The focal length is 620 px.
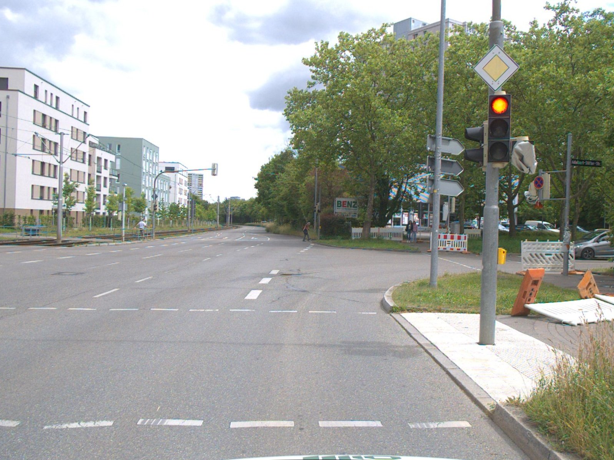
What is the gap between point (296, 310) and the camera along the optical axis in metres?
11.1

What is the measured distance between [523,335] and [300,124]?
3351 centimetres

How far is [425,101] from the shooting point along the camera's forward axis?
1722 inches

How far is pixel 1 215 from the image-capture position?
7083cm

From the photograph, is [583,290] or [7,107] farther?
[7,107]

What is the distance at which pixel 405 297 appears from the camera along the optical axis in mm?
11814

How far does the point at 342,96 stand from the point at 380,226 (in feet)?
33.5

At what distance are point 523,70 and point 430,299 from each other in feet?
16.9

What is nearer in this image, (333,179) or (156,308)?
(156,308)

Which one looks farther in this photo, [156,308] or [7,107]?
[7,107]

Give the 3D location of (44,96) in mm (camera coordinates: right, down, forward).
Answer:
(-32754, -15921, 77932)

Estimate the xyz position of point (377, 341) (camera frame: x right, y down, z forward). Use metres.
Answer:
(0.95, 1.43, 8.33)

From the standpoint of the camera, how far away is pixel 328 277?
1750 centimetres

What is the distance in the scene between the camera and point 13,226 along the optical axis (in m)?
66.2

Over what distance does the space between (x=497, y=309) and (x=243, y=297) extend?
16.4 ft

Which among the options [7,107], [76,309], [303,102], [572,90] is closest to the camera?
[76,309]

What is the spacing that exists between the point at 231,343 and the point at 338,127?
4119 cm

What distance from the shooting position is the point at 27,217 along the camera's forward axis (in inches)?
2625

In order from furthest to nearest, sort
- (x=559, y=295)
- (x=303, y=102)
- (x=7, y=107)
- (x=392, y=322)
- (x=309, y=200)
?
(x=7, y=107) > (x=309, y=200) > (x=303, y=102) > (x=559, y=295) > (x=392, y=322)

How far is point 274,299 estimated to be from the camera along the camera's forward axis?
12.4 meters

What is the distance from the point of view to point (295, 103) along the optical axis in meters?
44.5

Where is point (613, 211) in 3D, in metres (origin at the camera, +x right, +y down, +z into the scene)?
(9.61, -0.55, 19.25)

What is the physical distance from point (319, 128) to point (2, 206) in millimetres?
46178
